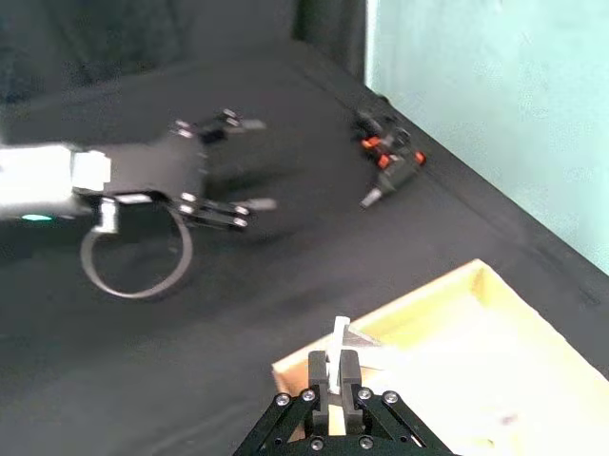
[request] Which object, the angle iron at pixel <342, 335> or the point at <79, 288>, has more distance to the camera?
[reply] the point at <79, 288>
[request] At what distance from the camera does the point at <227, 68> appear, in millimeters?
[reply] 643 millimeters
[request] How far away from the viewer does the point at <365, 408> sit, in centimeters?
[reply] 13 centimeters
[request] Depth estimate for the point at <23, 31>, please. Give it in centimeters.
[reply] 66 centimeters
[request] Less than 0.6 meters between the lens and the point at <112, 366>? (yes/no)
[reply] yes
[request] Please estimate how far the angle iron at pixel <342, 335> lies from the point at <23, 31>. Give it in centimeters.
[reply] 82 centimeters
